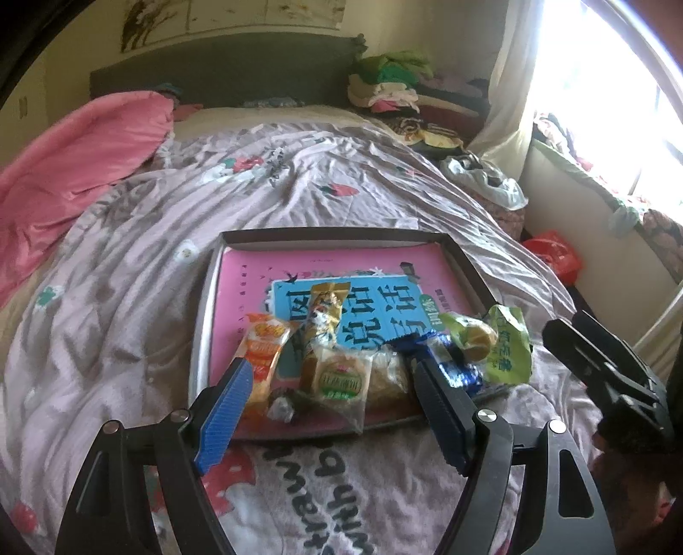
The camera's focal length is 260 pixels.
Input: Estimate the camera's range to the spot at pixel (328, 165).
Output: It's about 56.0 cm away.
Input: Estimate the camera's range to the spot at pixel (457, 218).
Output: It's about 43.9 cm away.
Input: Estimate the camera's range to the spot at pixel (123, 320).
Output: It's about 19.9 cm away.
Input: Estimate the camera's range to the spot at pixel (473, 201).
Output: It's about 56.0 cm away.
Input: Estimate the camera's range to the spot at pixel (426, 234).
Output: It's about 34.1 cm away.
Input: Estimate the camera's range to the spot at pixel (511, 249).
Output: It's about 39.1 cm away.
